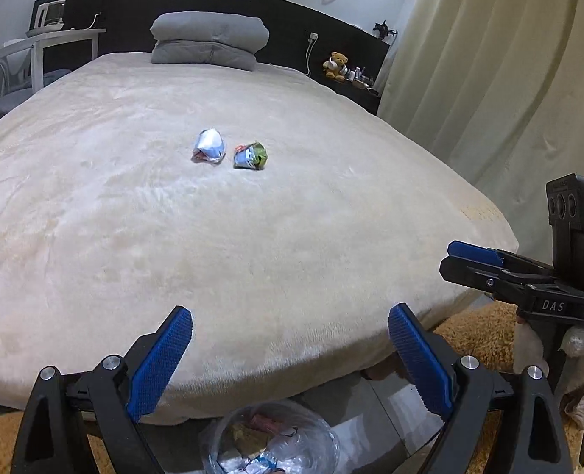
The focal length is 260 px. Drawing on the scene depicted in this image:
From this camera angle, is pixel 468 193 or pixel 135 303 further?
pixel 468 193

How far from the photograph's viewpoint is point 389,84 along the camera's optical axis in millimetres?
1816

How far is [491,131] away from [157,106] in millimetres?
1547

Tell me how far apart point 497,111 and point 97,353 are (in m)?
1.74

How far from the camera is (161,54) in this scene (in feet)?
3.46

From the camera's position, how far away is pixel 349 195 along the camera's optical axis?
0.39m

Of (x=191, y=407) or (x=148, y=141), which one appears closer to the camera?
(x=191, y=407)

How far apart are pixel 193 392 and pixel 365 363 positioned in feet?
0.88

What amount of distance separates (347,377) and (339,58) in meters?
2.24

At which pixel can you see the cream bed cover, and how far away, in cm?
[163,231], 23.2 cm

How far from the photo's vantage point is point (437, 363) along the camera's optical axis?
7.0 centimetres

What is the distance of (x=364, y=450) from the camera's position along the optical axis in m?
0.50

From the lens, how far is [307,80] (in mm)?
1425

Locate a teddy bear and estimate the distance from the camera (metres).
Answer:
(336,65), 1.822 metres

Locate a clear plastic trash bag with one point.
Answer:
(274,452)

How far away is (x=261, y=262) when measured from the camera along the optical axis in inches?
9.93

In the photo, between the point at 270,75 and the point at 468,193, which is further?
the point at 270,75

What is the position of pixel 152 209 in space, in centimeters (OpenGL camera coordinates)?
(-14.6, 2.9, -24.6)

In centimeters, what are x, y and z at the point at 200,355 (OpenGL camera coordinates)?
(-7.3, -9.4, -18.6)

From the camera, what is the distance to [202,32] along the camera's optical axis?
3.444ft
